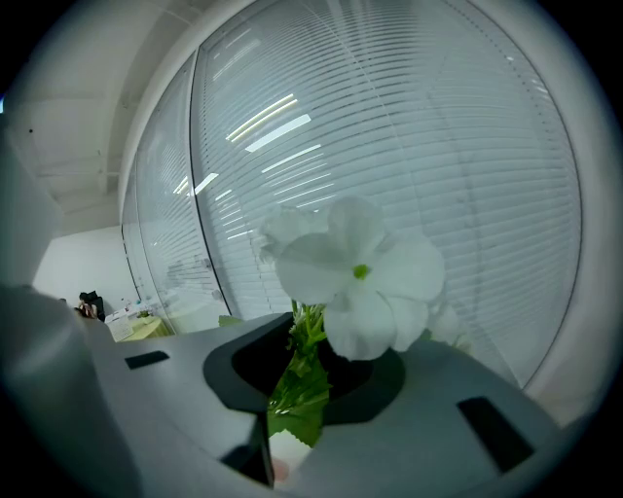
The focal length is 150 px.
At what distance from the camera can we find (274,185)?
30.3cm

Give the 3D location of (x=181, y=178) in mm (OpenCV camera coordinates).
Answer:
(-492, -255, 431)

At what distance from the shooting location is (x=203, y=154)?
1.215 ft

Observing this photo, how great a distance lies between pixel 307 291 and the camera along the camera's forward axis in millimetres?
74

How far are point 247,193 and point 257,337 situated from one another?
34.4 cm

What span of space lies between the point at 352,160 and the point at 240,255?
1.158 ft

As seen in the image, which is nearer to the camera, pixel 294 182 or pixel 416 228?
pixel 416 228

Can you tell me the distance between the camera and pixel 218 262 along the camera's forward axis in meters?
0.42

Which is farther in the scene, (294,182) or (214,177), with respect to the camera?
(214,177)

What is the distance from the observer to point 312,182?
0.891 ft

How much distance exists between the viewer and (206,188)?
0.39 metres

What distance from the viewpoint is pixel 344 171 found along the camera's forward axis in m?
0.25

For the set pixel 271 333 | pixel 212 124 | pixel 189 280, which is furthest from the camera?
pixel 189 280

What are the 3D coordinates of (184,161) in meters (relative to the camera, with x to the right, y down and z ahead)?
(-0.472, -0.313, 0.410)

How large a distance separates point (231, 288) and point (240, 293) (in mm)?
44

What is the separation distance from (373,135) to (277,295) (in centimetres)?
40.3

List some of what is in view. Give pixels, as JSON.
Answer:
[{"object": "white flowers", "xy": [360, 276]}]

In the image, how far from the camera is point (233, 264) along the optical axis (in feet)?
1.32
